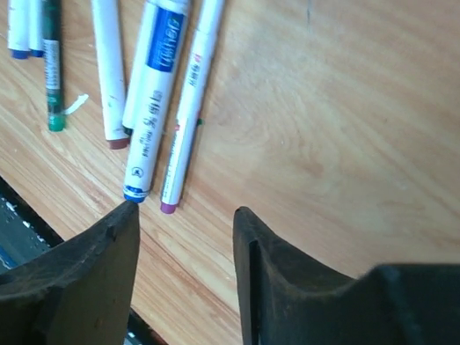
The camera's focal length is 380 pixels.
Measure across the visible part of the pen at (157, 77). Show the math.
True size ≈ 1.5 cm
Endpoints: (144, 75), (173, 81)
Size in the image = √((173 − 144)² + (81 − 75)²) = 30 px
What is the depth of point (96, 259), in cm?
9.2
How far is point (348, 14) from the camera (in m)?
0.143
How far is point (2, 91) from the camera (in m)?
0.282
